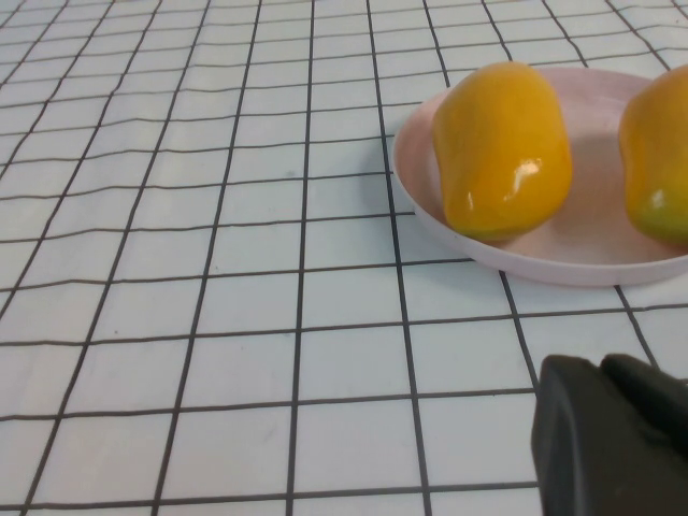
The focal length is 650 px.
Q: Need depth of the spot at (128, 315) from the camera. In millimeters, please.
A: 314
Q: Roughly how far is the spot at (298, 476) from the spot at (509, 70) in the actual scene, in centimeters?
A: 22.1
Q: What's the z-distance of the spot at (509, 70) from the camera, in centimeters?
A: 32.9
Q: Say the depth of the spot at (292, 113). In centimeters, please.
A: 43.9
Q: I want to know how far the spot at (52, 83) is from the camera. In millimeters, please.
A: 512
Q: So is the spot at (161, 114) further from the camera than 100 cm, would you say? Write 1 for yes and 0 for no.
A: 0
